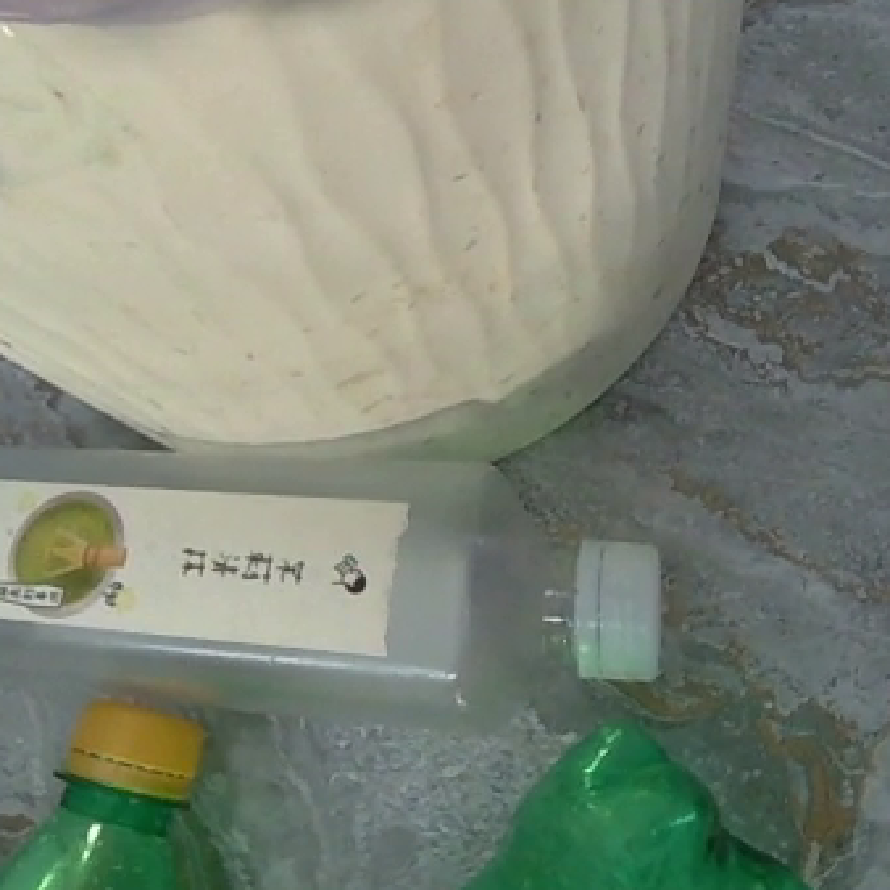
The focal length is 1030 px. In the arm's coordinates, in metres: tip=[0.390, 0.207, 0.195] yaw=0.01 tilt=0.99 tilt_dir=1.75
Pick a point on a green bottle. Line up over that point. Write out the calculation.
Green bottle: pixel (620, 857)
Going straight down, the gripper lands at: (600, 815)
Gap right in the image ≈ 0.003 m
Gap up in the image ≈ -0.007 m
Image right, in the arm's axes = (cos(yaw), sin(yaw)) = (cos(0.01), sin(0.01)) = (1.000, 0.010)
Image up, in the arm's axes = (-sin(yaw), cos(yaw)) = (-0.010, 1.000)
Move = gap right × image right + gap up × image up = 0.003 × (1.000, 0.010) + (-0.007) × (-0.010, 1.000) = (0.003, -0.007) m
Target = tip + move = (0.390, 0.207) + (0.003, -0.007) = (0.393, 0.200) m
Length of the move = √(0.003² + (-0.007)²) = 0.008 m
Lined up already (within 0.02 m)? 0.008 < 0.02, so yes
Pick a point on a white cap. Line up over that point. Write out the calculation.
White cap: pixel (620, 575)
Going straight down, the gripper lands at: (600, 815)
Gap right in the image ≈ 0.007 m
Gap up in the image ≈ 0.049 m
Image right, in the arm's axes = (cos(yaw), sin(yaw)) = (cos(0.01), sin(0.01)) = (1.000, 0.010)
Image up, in the arm's axes = (-sin(yaw), cos(yaw)) = (-0.010, 1.000)
Move = gap right × image right + gap up × image up = 0.007 × (1.000, 0.010) + 0.049 × (-0.010, 1.000) = (0.007, 0.049) m
Target = tip + move = (0.390, 0.207) + (0.007, 0.049) = (0.397, 0.256) m
Length of the move = √(0.007² + 0.049²) = 0.049 m
Lined up already (within 0.02 m)? 0.049 ≥ 0.02, so no
